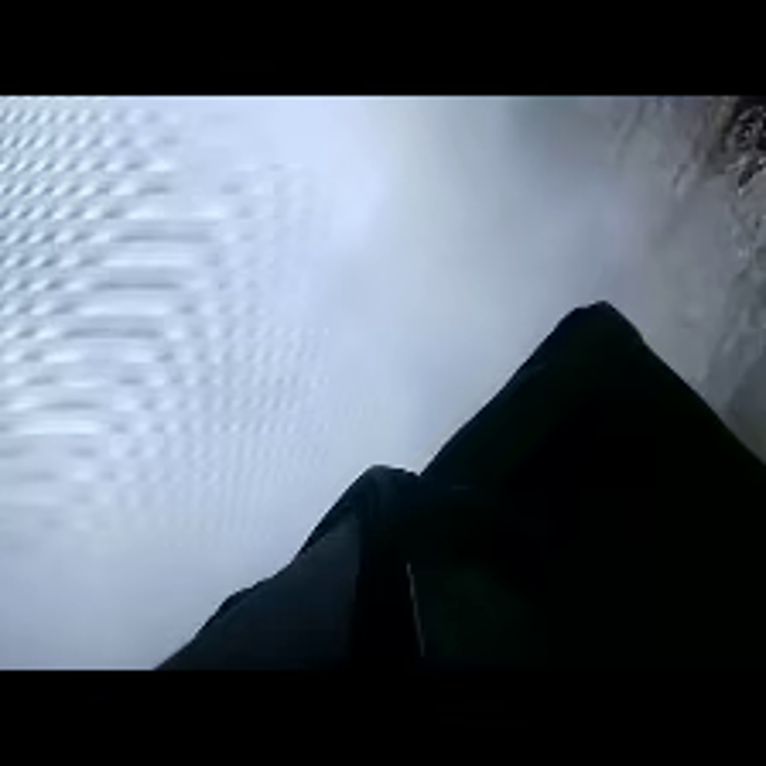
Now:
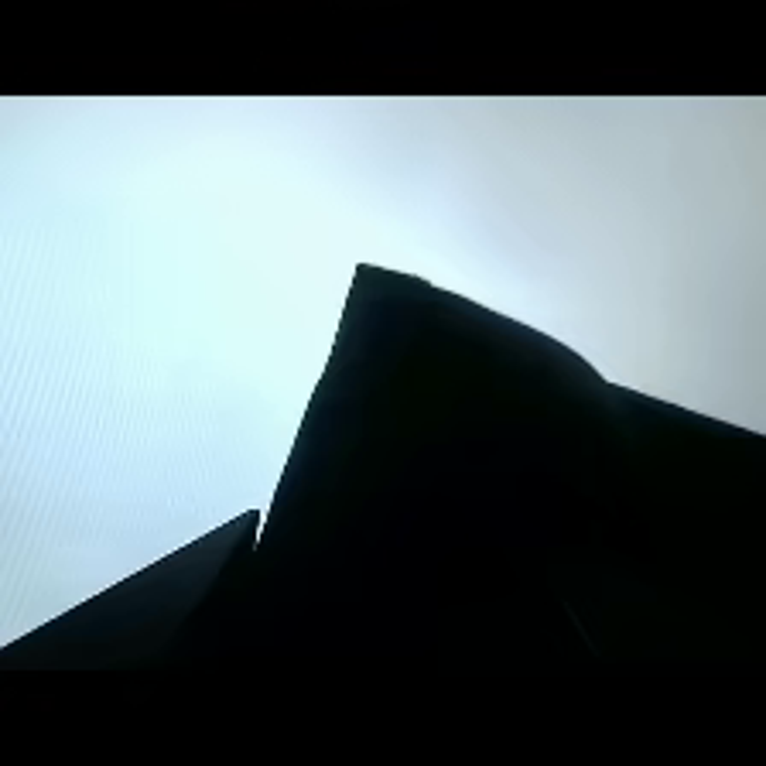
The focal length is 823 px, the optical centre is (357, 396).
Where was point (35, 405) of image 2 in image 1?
[220, 202]
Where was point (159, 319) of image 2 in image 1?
[372, 174]
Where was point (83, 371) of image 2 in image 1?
[279, 190]
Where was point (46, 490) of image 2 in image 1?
[195, 289]
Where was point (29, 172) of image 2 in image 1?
out of view
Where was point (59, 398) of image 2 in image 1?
[245, 206]
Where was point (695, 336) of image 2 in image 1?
out of view
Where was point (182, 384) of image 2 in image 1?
[366, 247]
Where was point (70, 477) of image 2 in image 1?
[223, 286]
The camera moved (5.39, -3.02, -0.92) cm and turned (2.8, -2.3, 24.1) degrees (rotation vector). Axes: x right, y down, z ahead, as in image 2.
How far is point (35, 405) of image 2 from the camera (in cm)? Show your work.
Match in image 1: (220, 202)
Lens distortion: small
Corrected for the turn = (220, 202) rotated by (-2.8, 2.3, -24.1) degrees = (196, 309)
Shift in x = 196 - 35 = 161 px
Pixels from centre = 196 - 357 = -161 px
Depth = (focal length · move right - pixels from centre · move ahead) / shift = (823 · 5.39 - (-161) · (-0.92)) / 161 = (4435.97 - 148.12) / 161 = 4287.85 / 161 = 26.6 cm
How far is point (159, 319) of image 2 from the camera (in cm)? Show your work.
Match in image 1: (372, 174)
Lens distortion: small
Corrected for the turn = (372, 174) rotated by (-2.8, 2.3, -24.1) degrees = (321, 222)
Shift in x = 321 - 159 = 162 px
Pixels from centre = 321 - 357 = -36 px
Depth = (focal length · move right - pixels from centre · move ahead) / shift = (823 · 5.39 - (-36) · (-0.92)) / 162 = (4435.97 - 33.12) / 162 = 4402.85 / 162 = 27.2 cm
